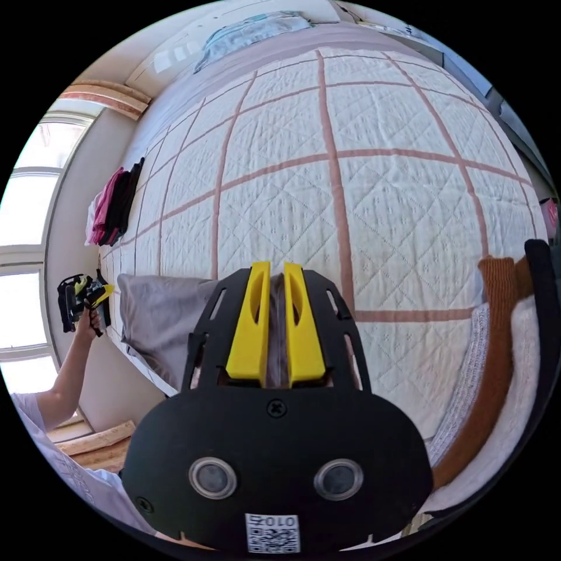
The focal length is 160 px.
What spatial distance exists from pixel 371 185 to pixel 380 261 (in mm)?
83

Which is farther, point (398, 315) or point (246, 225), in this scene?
point (246, 225)

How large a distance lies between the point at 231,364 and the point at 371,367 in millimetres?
157

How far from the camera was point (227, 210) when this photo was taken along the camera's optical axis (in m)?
0.21

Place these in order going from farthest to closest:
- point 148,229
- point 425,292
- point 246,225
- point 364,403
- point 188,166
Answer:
1. point 148,229
2. point 188,166
3. point 246,225
4. point 425,292
5. point 364,403

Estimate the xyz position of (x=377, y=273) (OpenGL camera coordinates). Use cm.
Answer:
(9.6, 1.3, -14.6)

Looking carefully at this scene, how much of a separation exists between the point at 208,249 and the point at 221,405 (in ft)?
0.74

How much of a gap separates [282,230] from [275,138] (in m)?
0.15

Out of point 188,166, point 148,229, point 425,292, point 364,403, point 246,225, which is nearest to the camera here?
point 364,403

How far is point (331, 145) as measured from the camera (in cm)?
15.1

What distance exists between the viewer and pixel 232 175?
21.0 cm

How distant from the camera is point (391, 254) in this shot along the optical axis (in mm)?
139

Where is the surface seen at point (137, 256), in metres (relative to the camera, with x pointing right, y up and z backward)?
(-0.403, 0.083, -0.348)

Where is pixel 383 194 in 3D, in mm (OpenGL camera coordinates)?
(107, 96, -136)

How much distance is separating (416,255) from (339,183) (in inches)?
4.42

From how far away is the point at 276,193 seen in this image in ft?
0.60

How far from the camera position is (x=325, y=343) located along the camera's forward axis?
6.9cm

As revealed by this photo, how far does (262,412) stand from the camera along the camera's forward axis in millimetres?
43

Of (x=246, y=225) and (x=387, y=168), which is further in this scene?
(x=246, y=225)

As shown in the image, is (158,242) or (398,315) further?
(158,242)

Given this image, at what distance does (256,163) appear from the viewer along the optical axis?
19.3 cm

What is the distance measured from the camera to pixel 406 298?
135 millimetres
